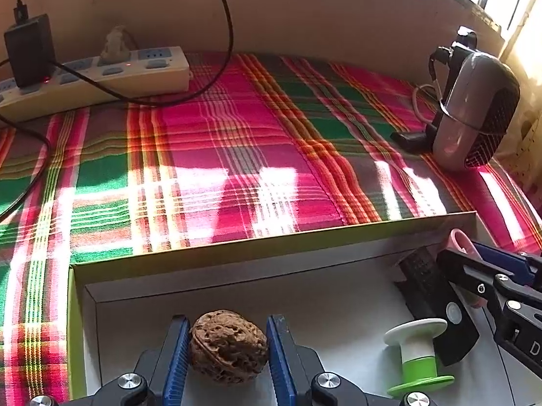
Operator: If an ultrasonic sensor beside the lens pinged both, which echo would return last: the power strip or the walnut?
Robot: the power strip
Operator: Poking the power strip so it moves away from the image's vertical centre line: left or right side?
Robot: right
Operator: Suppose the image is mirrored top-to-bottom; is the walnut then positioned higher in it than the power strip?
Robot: yes
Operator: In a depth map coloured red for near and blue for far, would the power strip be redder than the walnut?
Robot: no
